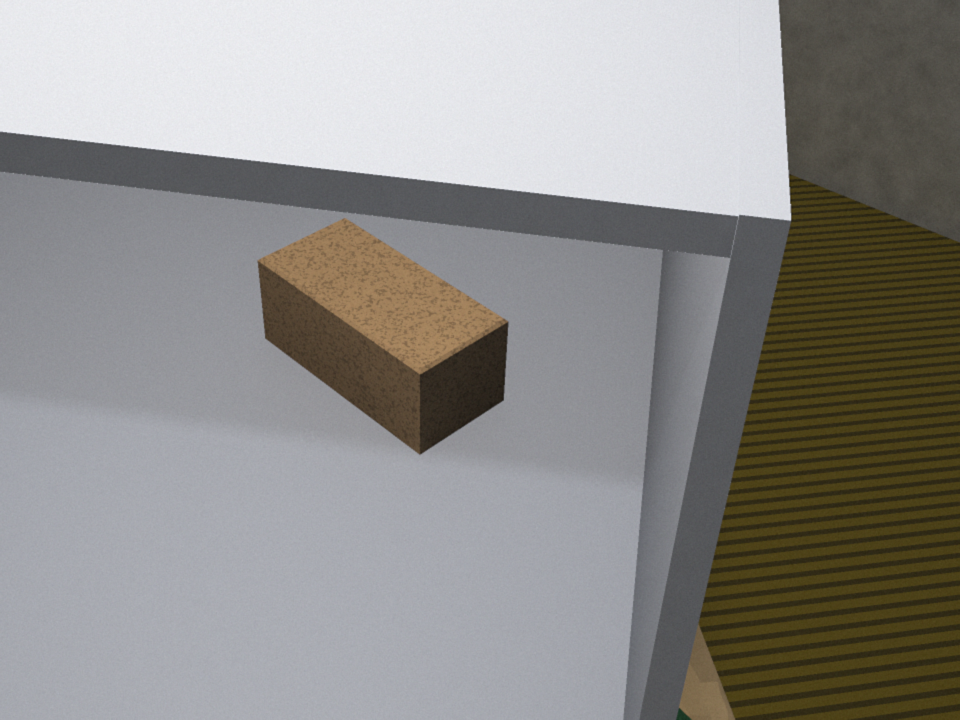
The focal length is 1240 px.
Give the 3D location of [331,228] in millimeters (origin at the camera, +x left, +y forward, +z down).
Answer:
(39, 326, -34)

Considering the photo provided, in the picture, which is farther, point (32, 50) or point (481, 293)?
point (481, 293)

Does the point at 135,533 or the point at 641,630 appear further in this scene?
the point at 135,533

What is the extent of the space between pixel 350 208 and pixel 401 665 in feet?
0.447

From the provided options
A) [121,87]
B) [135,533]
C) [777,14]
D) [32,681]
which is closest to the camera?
[121,87]

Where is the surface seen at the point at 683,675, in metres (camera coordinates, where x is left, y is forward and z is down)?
(-0.030, 0.186, 0.047)

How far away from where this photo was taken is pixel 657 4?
177 millimetres

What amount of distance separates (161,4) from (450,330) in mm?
135

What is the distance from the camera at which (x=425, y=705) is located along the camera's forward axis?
0.807 feet

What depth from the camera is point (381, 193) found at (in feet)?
0.462

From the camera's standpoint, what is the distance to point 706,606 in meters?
2.097

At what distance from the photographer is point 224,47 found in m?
0.162

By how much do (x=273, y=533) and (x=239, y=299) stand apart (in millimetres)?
89

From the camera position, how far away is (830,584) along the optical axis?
2.143 metres

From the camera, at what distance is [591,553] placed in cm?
27.8

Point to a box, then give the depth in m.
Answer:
[384, 333], 0.293 m

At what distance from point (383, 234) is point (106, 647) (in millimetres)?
160

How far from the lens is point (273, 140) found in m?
0.144
